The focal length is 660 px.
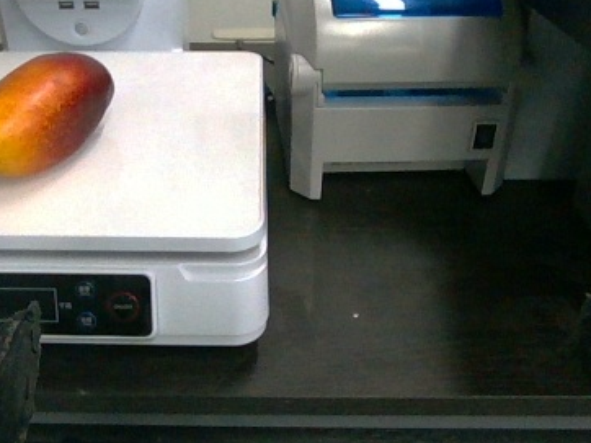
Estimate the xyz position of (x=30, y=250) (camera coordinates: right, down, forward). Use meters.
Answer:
(-0.140, 0.016, 0.343)

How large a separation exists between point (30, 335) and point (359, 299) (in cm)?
35.9

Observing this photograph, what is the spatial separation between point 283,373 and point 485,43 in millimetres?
277

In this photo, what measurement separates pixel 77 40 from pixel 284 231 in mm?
303

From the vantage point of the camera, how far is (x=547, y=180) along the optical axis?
58.2 centimetres

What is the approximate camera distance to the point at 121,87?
0.507 m

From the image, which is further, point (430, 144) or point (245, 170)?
point (430, 144)

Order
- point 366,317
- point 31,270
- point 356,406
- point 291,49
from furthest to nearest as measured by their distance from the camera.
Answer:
point 291,49 > point 366,317 > point 356,406 > point 31,270

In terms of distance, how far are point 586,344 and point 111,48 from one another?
2.023ft

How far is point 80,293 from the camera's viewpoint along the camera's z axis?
34.8 centimetres

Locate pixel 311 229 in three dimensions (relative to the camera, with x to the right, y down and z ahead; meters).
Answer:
(0.011, 0.006, 0.514)

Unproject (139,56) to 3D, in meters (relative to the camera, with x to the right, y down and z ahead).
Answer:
(-0.136, -0.143, 0.563)

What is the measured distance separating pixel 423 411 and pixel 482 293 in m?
0.107

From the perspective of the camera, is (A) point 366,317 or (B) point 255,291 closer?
(B) point 255,291

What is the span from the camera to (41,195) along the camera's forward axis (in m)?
0.367

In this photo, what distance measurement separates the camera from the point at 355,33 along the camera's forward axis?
476mm

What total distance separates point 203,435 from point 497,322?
0.194m

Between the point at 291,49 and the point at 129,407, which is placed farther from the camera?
the point at 291,49

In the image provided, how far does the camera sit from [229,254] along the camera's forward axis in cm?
35.8

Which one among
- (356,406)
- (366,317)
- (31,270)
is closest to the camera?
(31,270)

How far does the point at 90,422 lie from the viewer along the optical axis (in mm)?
375

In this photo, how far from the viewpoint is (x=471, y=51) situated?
19.16 inches

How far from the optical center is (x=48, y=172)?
38.9cm
